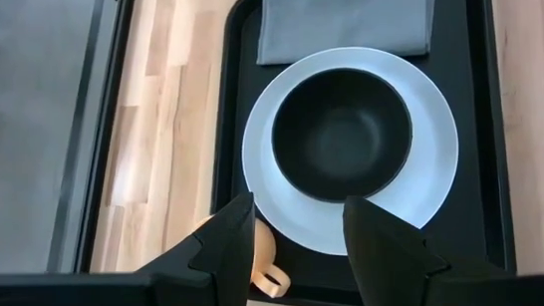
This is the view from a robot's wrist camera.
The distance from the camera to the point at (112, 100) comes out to 22 in.
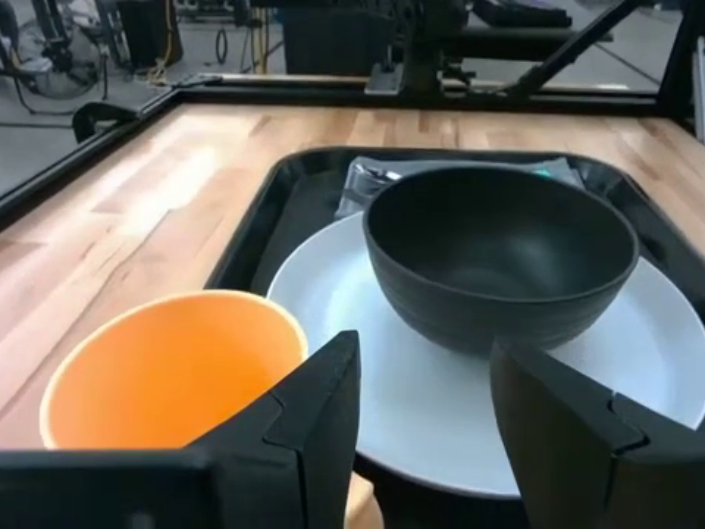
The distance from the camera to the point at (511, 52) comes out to 35 in.
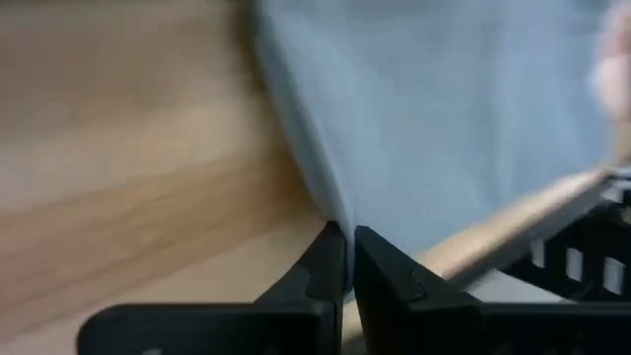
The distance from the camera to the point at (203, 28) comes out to 5 in.
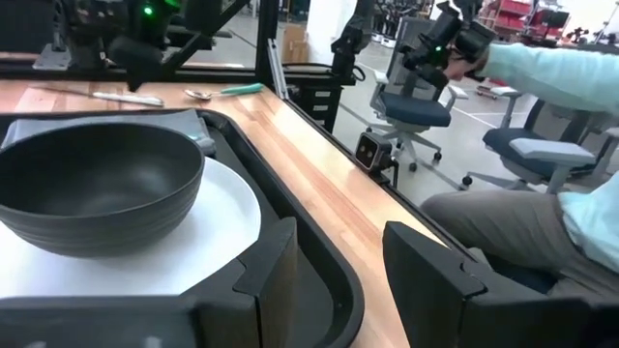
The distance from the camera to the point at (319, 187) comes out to 17 in.
